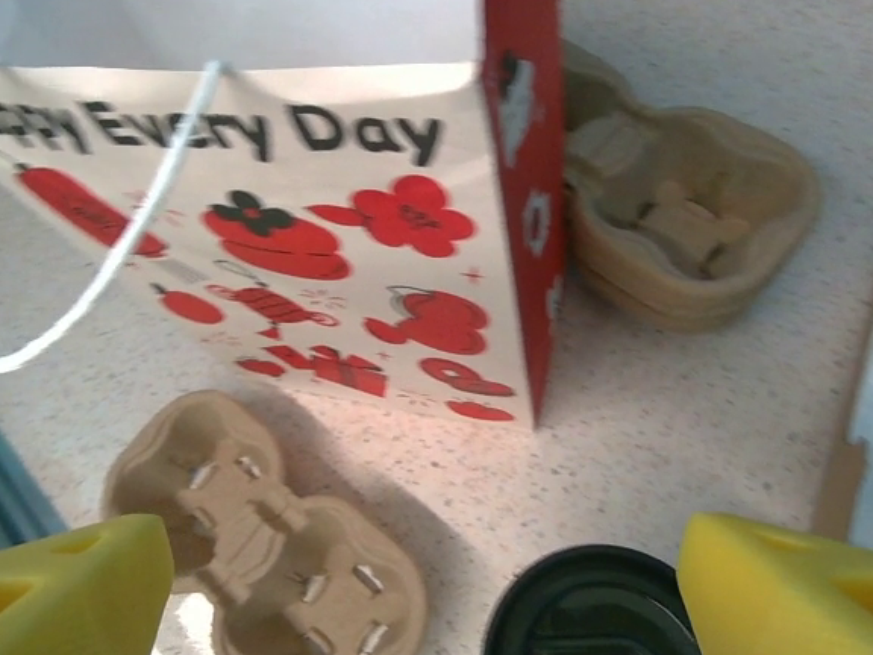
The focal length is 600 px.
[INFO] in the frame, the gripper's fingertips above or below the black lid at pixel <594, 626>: above
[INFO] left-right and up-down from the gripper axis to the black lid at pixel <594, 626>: 6.0 centimeters to the right, then 10.9 centimeters down
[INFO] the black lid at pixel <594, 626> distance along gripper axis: 6.6 centimeters
